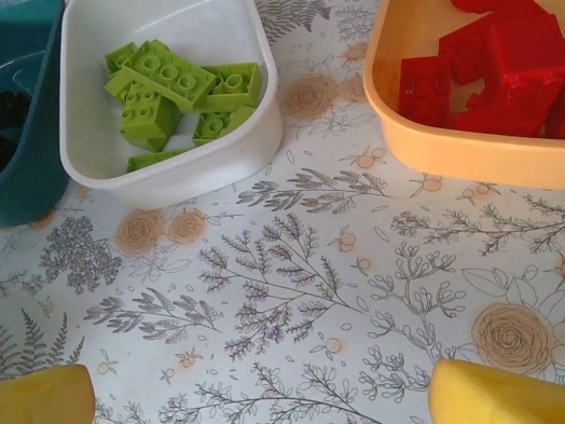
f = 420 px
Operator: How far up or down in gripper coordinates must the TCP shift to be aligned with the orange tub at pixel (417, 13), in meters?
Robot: up: 0.08 m
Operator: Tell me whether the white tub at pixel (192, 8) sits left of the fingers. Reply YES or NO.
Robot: YES
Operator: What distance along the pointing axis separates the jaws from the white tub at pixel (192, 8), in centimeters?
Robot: 40 cm
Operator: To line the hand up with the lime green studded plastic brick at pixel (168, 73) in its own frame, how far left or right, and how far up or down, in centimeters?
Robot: left: 7 cm, up: 4 cm
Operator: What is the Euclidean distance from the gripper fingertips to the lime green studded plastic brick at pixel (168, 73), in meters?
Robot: 0.28 m
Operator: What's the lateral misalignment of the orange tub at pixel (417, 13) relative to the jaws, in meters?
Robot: right: 0.13 m
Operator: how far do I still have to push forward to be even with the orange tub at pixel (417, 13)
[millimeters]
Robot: 298 mm
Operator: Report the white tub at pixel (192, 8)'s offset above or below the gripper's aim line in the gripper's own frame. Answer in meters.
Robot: up: 0.09 m
